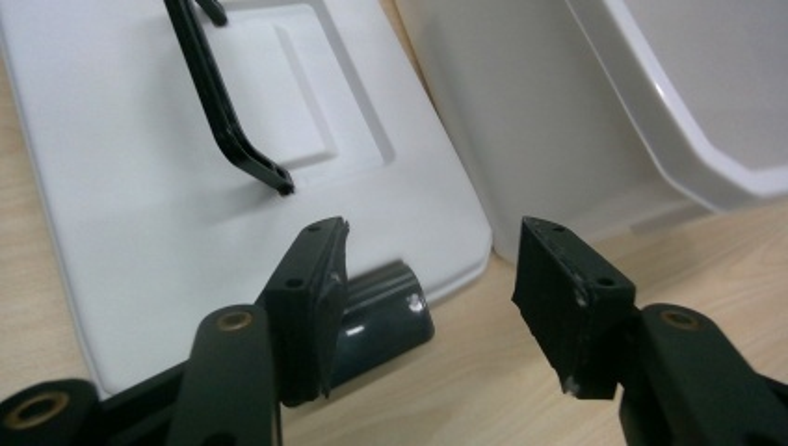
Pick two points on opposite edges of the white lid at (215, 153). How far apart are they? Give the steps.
Actual span ≈ 17.6 cm
Opposite edges: (45, 200), (425, 96)
Span in the image = √((425 − 45)² + (200 − 96)²) = 394 px
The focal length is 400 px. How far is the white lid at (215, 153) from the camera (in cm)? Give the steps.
Depth = focal length × actual span ÷ span in the image = 400 × 17.6 ÷ 394 = 17.9 cm
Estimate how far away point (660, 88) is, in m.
0.114
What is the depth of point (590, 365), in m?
0.074
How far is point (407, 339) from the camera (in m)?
0.166
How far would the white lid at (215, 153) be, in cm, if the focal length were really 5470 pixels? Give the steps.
Depth = focal length × actual span ÷ span in the image = 5470 × 17.6 ÷ 394 = 244.3 cm
